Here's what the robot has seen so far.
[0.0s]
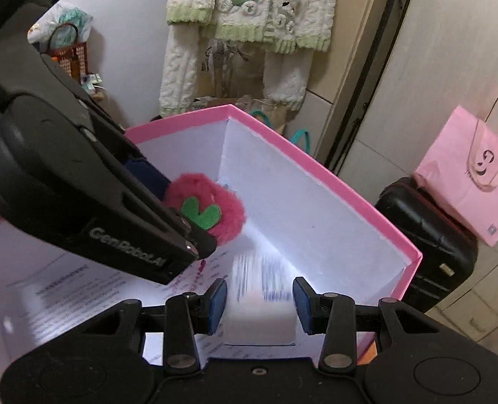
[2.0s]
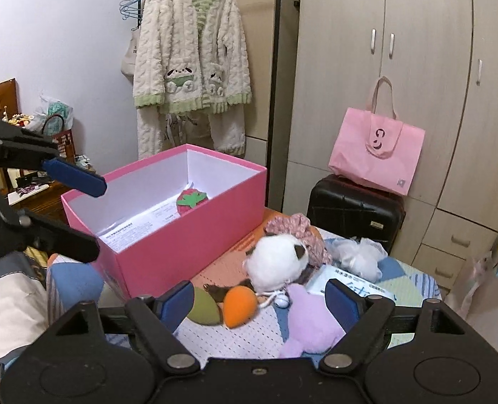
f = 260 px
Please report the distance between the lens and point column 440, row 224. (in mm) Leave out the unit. 924
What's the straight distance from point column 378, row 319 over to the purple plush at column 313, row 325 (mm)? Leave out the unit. 220
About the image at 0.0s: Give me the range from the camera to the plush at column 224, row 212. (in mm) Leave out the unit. 167
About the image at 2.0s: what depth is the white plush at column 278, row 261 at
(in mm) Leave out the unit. 327
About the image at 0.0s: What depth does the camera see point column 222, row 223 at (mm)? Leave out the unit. 167
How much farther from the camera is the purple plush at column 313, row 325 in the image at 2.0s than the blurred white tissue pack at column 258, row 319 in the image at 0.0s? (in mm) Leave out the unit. 149
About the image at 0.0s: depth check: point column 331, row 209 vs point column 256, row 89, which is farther point column 256, row 89
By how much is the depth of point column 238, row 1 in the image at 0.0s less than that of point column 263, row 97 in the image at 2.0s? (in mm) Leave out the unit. 685
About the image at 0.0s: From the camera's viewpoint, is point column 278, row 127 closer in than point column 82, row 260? Nope
